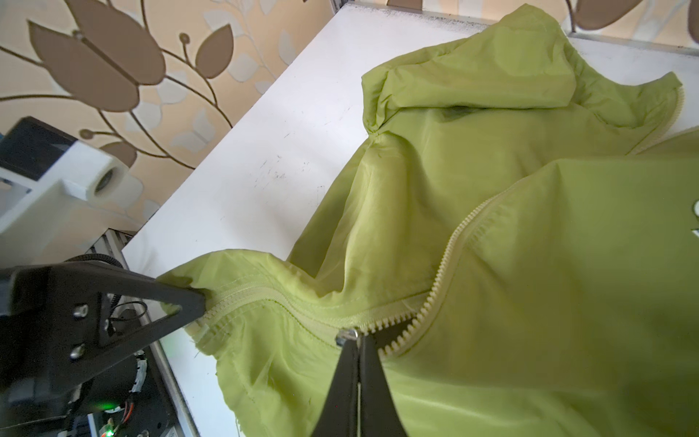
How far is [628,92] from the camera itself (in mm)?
260

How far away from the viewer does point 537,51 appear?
28.4 centimetres

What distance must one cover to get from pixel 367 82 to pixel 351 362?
0.29m

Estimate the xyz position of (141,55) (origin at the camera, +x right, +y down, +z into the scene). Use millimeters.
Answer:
(-379, -257, 425)

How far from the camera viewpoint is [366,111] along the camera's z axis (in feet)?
1.05

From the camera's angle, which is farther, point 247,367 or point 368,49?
point 368,49

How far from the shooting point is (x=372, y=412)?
0.199 ft

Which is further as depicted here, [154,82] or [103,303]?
[154,82]

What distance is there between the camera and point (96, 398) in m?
0.30

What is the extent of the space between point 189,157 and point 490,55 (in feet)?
1.99

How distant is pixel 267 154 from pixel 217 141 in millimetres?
219

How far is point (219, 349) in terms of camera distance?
0.687 ft

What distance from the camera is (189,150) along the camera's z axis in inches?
21.55

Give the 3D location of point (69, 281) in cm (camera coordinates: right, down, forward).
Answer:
(-17.3, 3.8, 14.6)

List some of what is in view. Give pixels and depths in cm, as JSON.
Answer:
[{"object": "pale zipper", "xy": [272, 299], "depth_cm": 18.2}]

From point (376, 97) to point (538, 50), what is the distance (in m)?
0.19

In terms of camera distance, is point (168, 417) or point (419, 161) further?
point (168, 417)

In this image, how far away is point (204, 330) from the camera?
200mm
